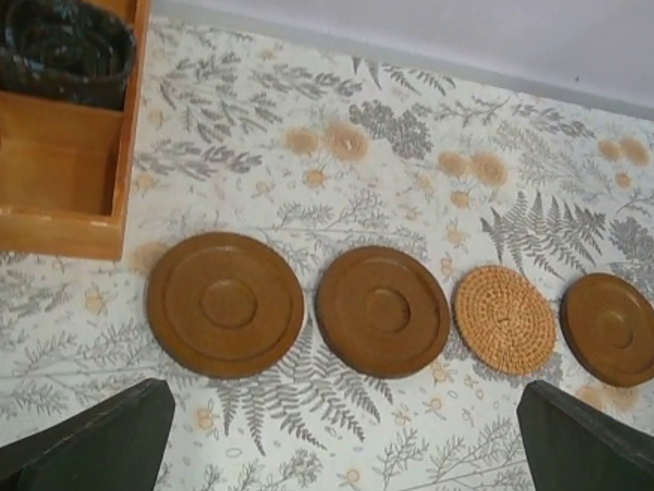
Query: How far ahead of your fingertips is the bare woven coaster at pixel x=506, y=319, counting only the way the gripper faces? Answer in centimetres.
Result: Roughly 23.4 cm
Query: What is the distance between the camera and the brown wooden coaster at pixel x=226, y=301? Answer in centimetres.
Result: Roughly 41.3 cm
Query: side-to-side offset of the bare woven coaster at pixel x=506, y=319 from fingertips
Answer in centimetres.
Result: Right 13.0 cm
